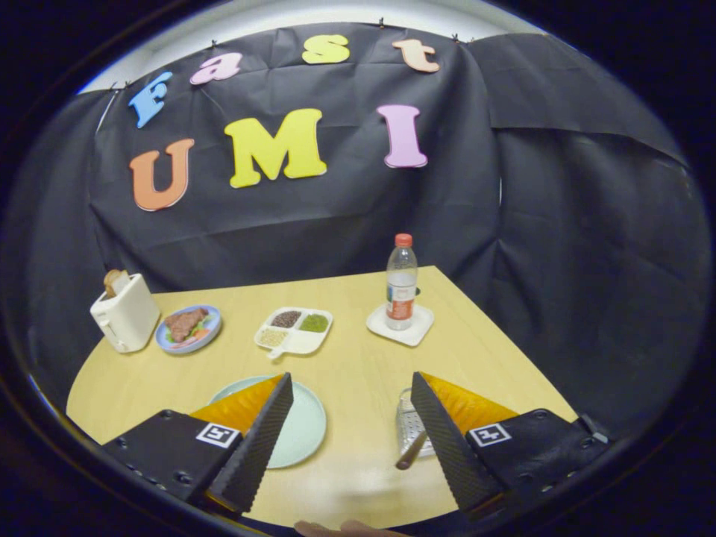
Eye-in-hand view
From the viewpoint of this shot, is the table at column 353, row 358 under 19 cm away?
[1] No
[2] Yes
[1]
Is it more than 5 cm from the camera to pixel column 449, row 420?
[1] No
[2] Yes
[2]
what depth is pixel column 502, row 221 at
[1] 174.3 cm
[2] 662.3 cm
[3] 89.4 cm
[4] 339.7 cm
[3]
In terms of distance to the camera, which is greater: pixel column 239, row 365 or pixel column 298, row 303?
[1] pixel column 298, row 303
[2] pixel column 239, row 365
[1]
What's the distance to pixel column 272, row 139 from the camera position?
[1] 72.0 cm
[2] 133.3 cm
[1]
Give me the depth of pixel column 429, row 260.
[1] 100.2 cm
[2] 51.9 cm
[1]
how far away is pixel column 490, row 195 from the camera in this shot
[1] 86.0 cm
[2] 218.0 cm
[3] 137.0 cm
[1]
